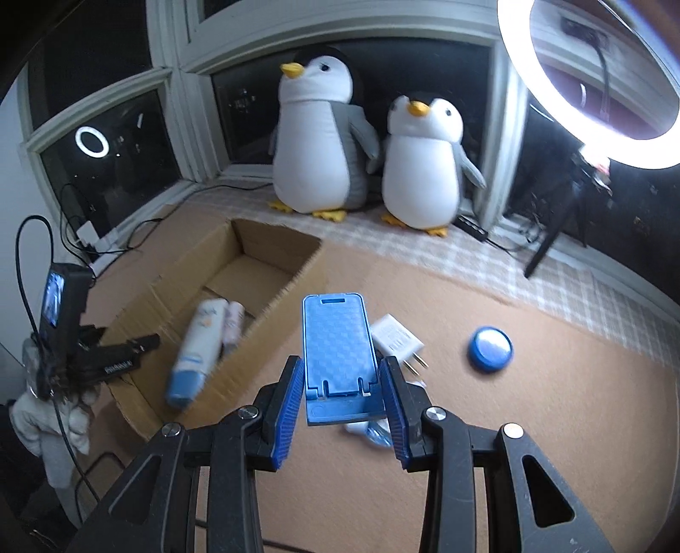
### Find the distance between the surface at (313,436) and the camera. In millimeters, please. Roughly is fine. Digits only.
203

### Find the distance between the surface at (283,504) and the camera. In millimeters, please. Roughly is fine. Digits only.
161

### Find the distance between the surface at (223,163) and the camera. In millimeters, please. Roughly is fine. Digits only.
621

### Find the distance between the surface at (463,91) and the camera. In millimeters, please. Roughly is fine. Digits only.
284

### Find the distance between the surface at (449,149) and the camera. In millimeters, please. Roughly is fine. Digits only.
288

